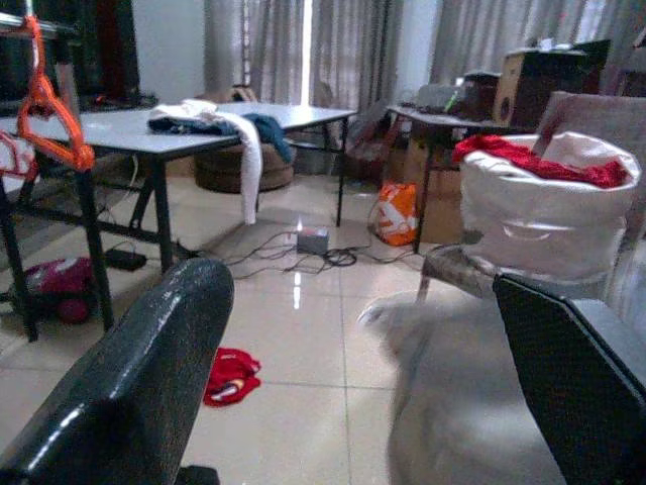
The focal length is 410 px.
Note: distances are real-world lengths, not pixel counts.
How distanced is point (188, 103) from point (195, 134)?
5.74 inches

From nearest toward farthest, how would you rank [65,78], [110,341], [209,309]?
[110,341] → [209,309] → [65,78]

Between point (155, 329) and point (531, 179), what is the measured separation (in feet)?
3.322

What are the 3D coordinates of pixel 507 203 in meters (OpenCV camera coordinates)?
(0.433, -0.094, 0.974)

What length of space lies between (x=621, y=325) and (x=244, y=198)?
119.1cm

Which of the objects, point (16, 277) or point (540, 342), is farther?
point (16, 277)

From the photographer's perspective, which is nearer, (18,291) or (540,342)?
(540,342)

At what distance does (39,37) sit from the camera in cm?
55.6

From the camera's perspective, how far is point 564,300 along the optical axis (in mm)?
78

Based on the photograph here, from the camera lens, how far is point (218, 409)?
3.627 ft

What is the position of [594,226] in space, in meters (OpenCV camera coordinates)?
(0.637, -0.038, 0.963)

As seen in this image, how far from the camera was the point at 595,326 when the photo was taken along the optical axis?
0.071 metres

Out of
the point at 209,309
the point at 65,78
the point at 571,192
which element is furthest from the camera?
the point at 571,192

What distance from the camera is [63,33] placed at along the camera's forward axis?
0.658 meters

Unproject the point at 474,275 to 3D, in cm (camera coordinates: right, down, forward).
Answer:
(38.4, 8.5, 105.5)

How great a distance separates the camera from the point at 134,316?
0.069m

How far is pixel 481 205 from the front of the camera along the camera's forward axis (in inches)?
40.57

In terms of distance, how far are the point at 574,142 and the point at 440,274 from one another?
0.517m

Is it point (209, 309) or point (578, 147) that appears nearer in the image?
point (209, 309)

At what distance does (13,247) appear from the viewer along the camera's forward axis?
119.4 centimetres

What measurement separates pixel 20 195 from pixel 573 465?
1.435m

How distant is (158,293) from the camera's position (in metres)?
0.075

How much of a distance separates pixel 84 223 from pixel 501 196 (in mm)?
912
